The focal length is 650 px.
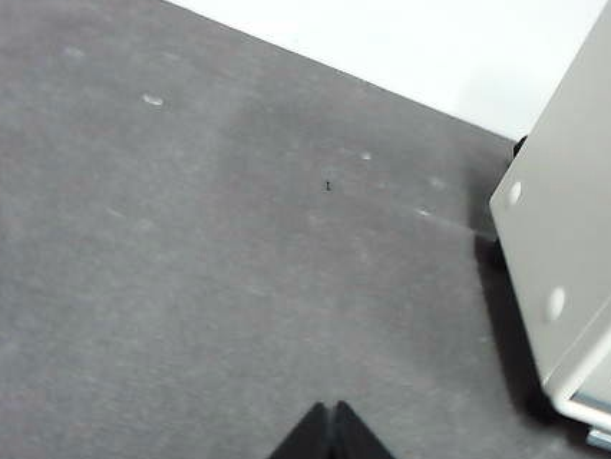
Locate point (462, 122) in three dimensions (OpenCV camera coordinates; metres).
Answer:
(0.175, -0.119, 0.728)

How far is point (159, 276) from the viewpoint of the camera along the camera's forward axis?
0.331 meters

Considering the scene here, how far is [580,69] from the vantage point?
40.5cm

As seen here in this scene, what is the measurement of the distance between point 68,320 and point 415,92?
0.532m

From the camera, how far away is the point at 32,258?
1.016 ft

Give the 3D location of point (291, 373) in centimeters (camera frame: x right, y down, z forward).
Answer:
(-0.6, 6.8, 30.4)

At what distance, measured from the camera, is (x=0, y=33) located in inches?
19.69

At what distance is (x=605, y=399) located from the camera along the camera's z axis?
300mm

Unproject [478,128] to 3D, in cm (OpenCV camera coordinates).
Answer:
(19.5, -11.4, 73.5)

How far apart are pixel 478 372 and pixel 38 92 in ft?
1.093

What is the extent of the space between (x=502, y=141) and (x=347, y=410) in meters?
0.661

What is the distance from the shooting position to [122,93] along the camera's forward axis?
1.601 feet

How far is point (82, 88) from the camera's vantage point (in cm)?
47.3

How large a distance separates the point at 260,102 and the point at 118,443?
37.7cm

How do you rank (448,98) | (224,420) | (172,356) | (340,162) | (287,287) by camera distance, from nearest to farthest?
(224,420), (172,356), (287,287), (340,162), (448,98)

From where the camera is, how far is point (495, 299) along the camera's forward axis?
0.428 m

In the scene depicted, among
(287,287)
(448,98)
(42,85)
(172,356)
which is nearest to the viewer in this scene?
(172,356)

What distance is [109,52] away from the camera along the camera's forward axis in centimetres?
54.4

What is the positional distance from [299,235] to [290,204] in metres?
0.036

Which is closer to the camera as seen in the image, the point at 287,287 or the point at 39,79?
the point at 287,287

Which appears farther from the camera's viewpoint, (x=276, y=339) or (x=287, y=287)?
(x=287, y=287)

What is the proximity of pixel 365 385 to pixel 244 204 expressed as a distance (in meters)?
0.154

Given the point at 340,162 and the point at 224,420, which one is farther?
the point at 340,162
